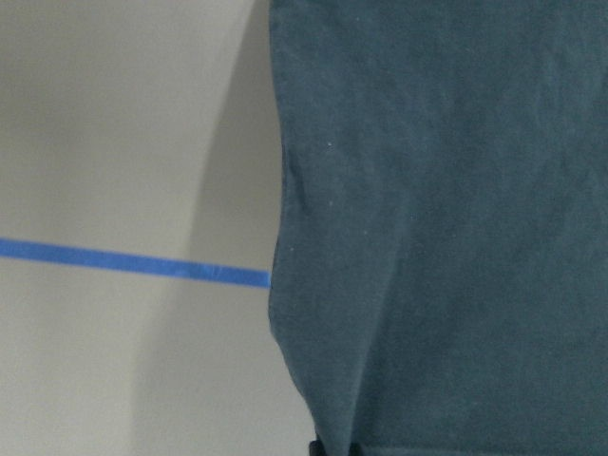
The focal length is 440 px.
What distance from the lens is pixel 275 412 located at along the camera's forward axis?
0.895ft

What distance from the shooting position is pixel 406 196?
0.22 m

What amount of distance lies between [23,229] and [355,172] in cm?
17.0

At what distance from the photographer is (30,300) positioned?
23.3 cm

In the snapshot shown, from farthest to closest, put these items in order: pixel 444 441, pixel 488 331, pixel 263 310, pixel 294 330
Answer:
pixel 263 310
pixel 488 331
pixel 444 441
pixel 294 330

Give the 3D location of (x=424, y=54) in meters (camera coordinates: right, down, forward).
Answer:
(0.062, -0.090, 0.227)

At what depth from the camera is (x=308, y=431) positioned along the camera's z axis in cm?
27.9

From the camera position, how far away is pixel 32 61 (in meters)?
0.21

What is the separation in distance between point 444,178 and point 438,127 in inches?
1.05

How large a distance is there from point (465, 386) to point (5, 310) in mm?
242

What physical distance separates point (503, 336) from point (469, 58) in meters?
0.15

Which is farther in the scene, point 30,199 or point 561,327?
point 561,327

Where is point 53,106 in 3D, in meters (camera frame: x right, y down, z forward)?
(-0.122, -0.061, 0.215)

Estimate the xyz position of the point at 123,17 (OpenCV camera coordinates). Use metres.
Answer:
(-0.087, -0.103, 0.212)

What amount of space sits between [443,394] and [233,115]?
6.95 inches

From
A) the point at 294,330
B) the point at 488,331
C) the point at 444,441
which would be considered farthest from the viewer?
the point at 488,331

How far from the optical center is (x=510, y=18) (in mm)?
234

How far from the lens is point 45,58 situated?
21.0 centimetres

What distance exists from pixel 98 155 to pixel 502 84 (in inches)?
8.50

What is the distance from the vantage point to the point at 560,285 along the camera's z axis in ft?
0.81

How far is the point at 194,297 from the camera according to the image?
248mm

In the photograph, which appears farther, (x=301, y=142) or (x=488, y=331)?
(x=488, y=331)
